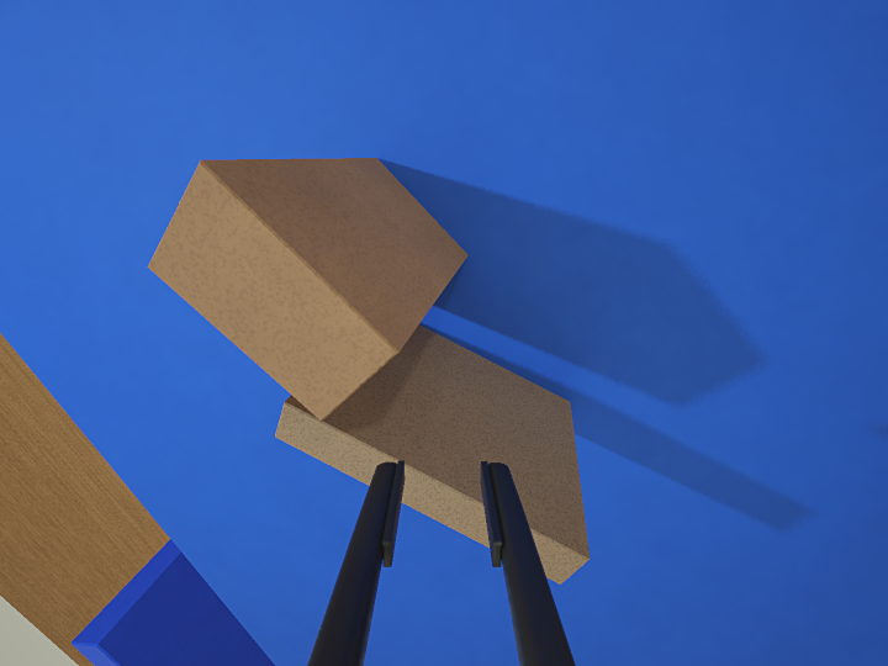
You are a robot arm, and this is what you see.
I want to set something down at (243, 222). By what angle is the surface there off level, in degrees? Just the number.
0
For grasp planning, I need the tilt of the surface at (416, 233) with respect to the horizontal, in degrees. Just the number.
90
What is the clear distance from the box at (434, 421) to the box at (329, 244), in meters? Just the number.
0.020
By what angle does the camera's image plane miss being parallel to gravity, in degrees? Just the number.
62
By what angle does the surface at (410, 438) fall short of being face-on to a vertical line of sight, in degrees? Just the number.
90
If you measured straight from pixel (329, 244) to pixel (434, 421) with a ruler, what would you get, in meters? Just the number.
0.124
